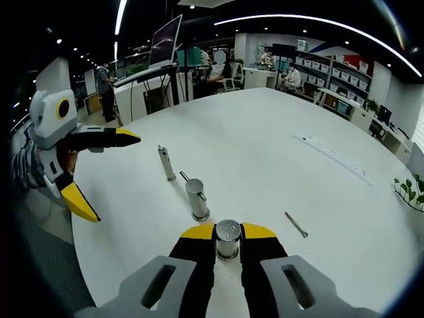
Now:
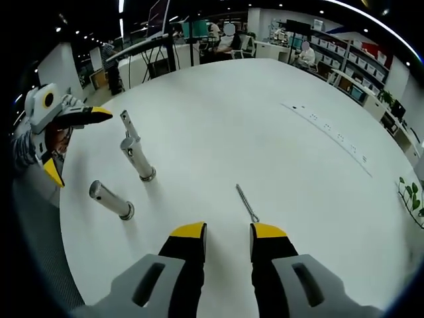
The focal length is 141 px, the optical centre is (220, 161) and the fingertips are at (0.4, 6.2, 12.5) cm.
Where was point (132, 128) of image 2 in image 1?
[167, 162]
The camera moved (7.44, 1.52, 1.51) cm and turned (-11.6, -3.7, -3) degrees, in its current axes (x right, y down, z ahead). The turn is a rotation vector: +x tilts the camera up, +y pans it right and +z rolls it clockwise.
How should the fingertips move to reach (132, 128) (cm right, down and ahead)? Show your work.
Match in image 1: (167, 162)
Lens distortion: too large to triangulate
Estimated depth ≈ 19.8 cm
Right of the camera ≈ -14.9 cm
Down from the camera ≈ -5.6 cm
From the fingertips = (right, down, depth) - fingertips = (-14.9, -5.6, 19.8) - (0.4, 6.2, 12.5) = (-15.3, -11.8, 7.3) cm
Is that point where the fingertips would close? no
